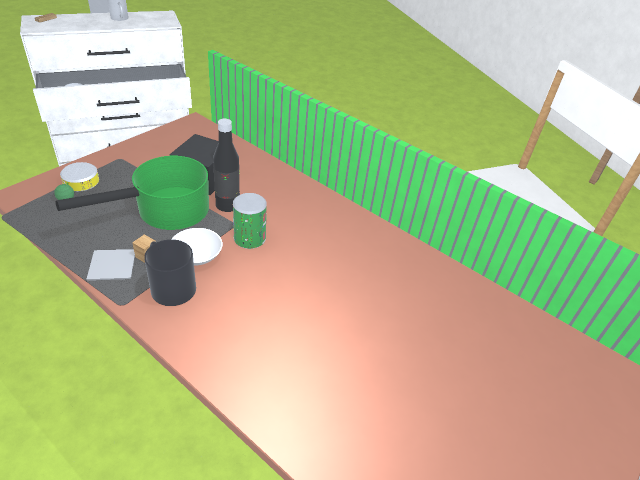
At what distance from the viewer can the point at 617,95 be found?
1.46 metres

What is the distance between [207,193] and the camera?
1.23 meters

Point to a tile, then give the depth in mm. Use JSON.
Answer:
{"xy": [111, 264], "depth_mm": 1098}

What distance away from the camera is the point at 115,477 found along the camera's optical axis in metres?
1.38

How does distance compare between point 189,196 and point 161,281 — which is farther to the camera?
point 189,196

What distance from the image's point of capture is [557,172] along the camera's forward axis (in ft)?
8.97

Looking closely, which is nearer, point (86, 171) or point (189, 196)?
point (189, 196)

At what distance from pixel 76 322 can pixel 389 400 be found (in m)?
1.25

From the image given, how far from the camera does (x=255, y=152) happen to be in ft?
4.86

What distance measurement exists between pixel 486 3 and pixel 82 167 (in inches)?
123.08

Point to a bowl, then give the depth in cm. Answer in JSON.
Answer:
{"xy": [201, 244], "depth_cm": 116.7}

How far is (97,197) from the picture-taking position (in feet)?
3.60

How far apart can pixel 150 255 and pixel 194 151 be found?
37.7cm

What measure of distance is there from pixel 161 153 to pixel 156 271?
56.7 centimetres

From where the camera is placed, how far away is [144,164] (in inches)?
48.34

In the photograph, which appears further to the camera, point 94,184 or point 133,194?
point 94,184

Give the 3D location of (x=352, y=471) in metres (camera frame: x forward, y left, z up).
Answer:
(0.821, -0.052, -0.368)

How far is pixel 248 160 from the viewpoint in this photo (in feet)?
4.75

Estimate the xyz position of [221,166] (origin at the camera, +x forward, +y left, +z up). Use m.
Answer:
(1.183, 0.226, 0.168)
